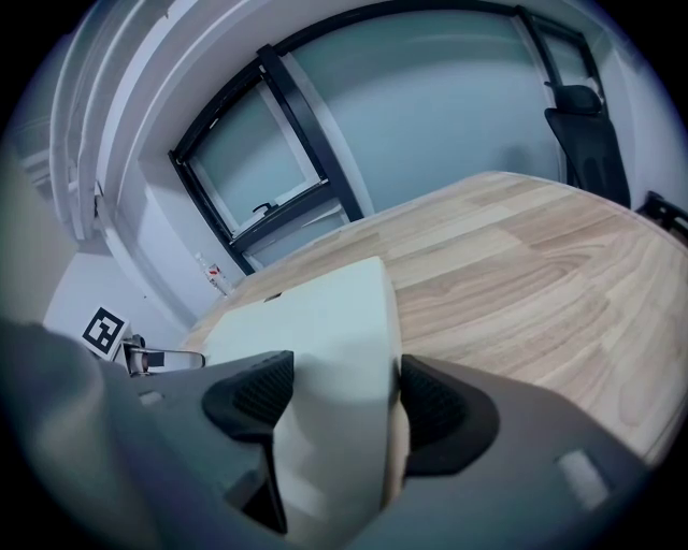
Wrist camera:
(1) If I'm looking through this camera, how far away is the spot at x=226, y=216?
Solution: Around 98.0 centimeters.
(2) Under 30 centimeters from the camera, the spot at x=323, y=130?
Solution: No.
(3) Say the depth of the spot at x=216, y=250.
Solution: Around 94.4 centimeters.
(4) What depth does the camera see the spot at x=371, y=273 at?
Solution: Around 13.1 centimeters.
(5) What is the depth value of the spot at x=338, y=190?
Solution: Around 76.1 centimeters.
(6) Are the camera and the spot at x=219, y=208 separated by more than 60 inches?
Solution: No.
